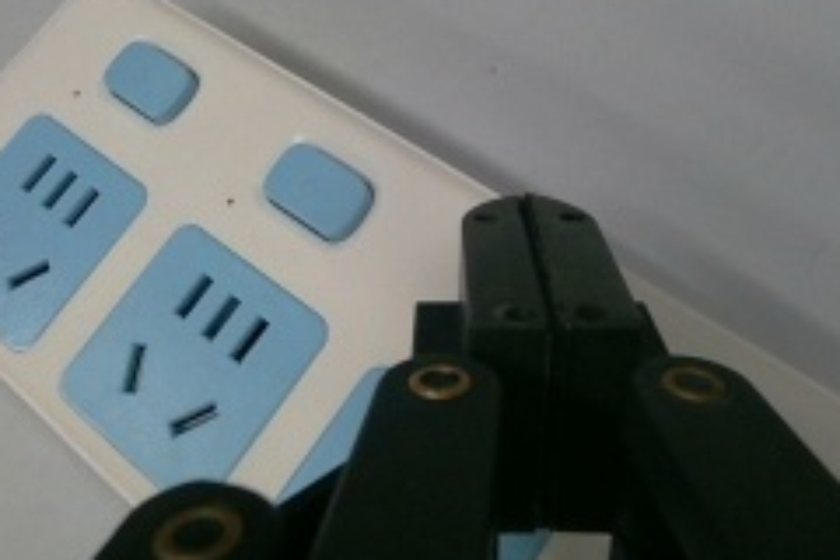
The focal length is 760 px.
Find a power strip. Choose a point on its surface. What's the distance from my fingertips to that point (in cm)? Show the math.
Where the fingertips would meet: pixel (503, 247), depth ~ 11.2 cm
Power strip: pixel (169, 229), depth ~ 12.6 cm
Ahead = object depth - fingertip depth = 12.6 - 11.2 = 1.4 cm
Right of the fingertips ~ -5.4 cm
Down from the fingertips ~ -0.2 cm
Straight-line distance = sqrt(ahead**2 + right**2 + down**2) = sqrt(1.4**2 + (-5.4)**2 + (-0.2)**2) = 5.6 cm
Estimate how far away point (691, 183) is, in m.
0.14
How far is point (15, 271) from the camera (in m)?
0.13
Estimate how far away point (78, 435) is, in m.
0.12
